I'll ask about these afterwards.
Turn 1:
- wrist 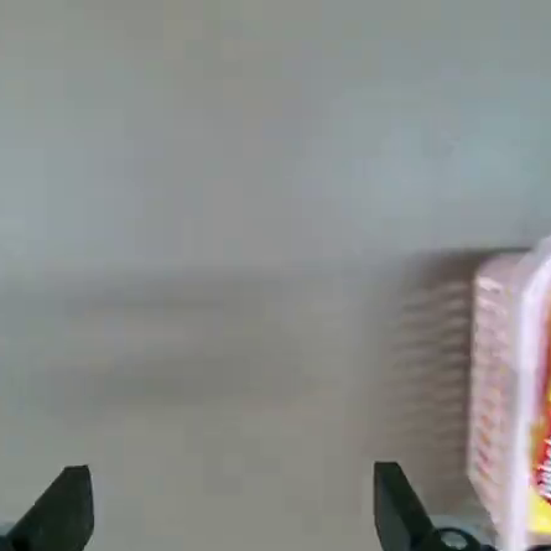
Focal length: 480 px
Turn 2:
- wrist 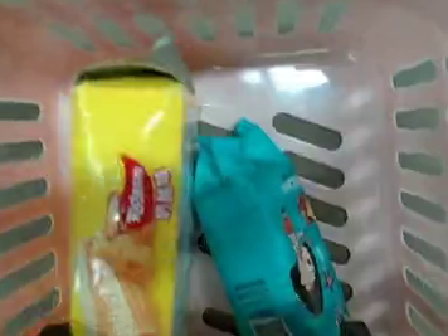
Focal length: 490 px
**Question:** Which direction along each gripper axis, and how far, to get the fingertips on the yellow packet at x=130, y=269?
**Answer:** 22 millimetres to the left, 24 millimetres up and 13 millimetres back to reach the yellow packet at x=130, y=269.

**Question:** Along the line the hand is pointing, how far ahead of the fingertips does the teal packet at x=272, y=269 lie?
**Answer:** Looks like 31 millimetres.

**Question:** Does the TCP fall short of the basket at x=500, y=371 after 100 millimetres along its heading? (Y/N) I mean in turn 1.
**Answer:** Y.

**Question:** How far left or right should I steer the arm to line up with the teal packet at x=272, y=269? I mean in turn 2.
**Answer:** Should be 22 millimetres to the right.

